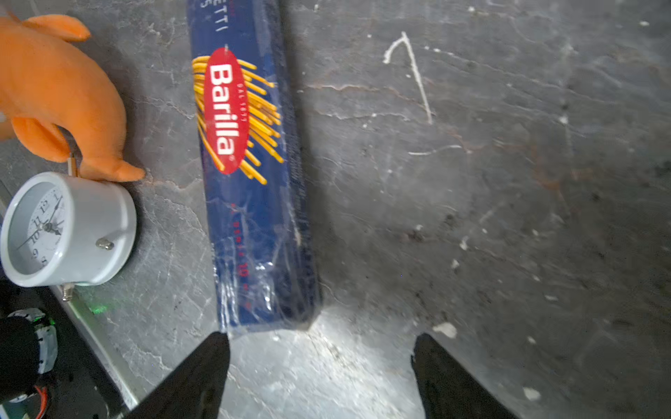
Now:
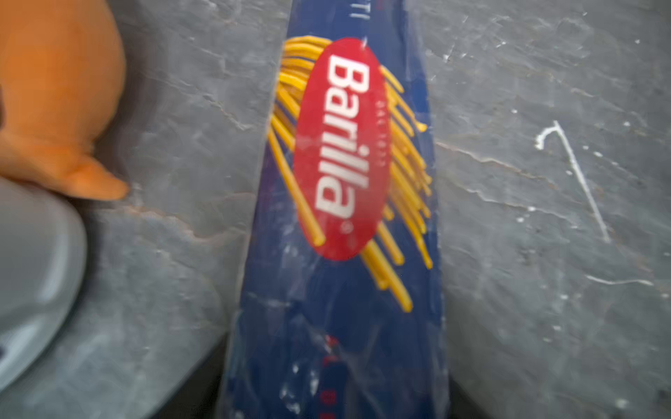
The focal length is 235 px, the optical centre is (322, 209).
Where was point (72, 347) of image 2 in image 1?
[143, 249]
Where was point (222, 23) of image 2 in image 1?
[166, 46]
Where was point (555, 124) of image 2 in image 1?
[402, 35]
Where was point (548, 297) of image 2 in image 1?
[378, 173]
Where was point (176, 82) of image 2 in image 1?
[151, 100]
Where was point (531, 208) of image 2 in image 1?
[373, 115]
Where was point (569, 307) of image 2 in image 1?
[392, 177]
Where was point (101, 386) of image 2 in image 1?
[158, 262]
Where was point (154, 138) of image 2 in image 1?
[149, 139]
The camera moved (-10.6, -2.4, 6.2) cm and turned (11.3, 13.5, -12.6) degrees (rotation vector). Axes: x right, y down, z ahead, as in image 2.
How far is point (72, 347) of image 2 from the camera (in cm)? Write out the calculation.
Match in image 1: (143, 249)
Lens distortion: small, but non-square pixels can throw off triangulation
Estimated depth ≈ 9.6 cm
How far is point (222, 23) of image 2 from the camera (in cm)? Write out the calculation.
Match in image 1: (166, 46)
Lens distortion: small, but non-square pixels can throw off triangulation
Estimated depth ≈ 15.6 cm
